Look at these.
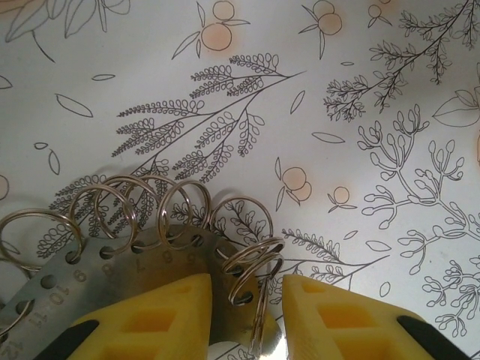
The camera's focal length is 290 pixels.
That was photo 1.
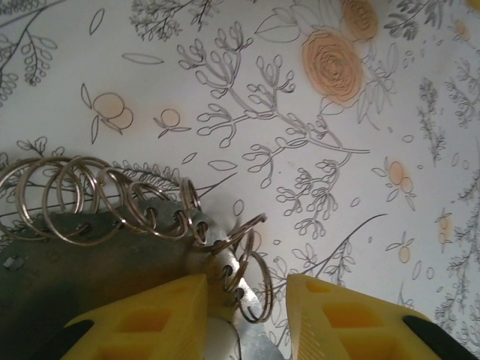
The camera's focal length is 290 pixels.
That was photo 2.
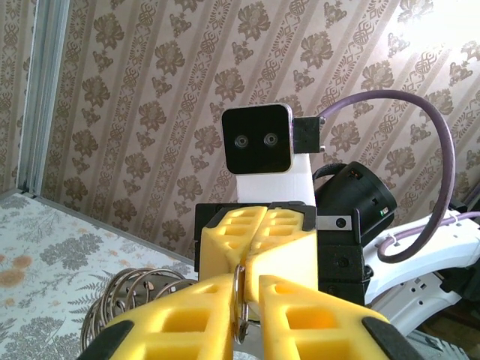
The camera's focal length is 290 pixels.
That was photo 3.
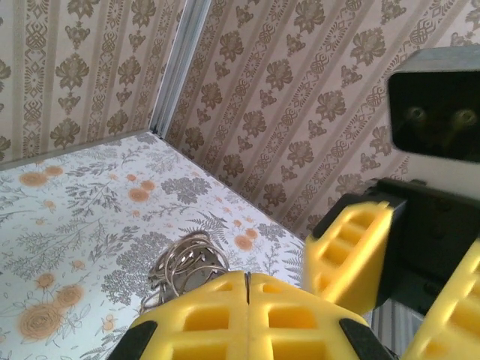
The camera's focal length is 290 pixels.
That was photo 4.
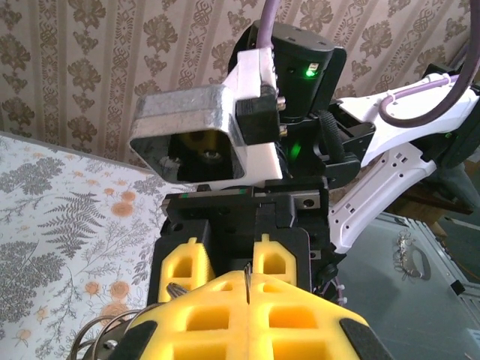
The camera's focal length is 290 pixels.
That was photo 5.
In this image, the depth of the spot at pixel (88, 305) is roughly 42 centimetres.
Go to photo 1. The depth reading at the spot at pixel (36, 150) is 9 centimetres.
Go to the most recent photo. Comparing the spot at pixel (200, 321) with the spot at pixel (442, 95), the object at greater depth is the spot at pixel (442, 95).
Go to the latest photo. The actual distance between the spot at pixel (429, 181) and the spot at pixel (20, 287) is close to 145 centimetres.
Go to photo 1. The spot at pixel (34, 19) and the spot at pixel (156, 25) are 4 centimetres apart.
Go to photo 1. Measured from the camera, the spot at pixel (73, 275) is 9 centimetres away.
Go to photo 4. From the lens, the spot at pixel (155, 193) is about 63 centimetres away.
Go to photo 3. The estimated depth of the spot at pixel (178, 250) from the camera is 81 centimetres.
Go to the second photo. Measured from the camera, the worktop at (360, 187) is 14 centimetres away.
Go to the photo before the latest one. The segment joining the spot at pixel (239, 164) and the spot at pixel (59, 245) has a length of 48 centimetres.
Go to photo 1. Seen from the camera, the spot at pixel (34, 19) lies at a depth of 10 centimetres.
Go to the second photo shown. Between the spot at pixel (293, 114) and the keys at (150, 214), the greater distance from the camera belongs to the spot at pixel (293, 114).
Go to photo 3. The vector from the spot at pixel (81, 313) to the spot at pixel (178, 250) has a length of 32 centimetres.
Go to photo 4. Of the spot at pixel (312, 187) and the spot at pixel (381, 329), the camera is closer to the spot at pixel (381, 329).
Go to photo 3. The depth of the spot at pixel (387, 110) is 63 centimetres.
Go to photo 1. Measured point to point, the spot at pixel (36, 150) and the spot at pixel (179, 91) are 5 centimetres apart.
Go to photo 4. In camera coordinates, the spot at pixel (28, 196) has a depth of 49 centimetres.
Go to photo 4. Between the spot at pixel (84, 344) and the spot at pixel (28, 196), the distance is 27 centimetres.
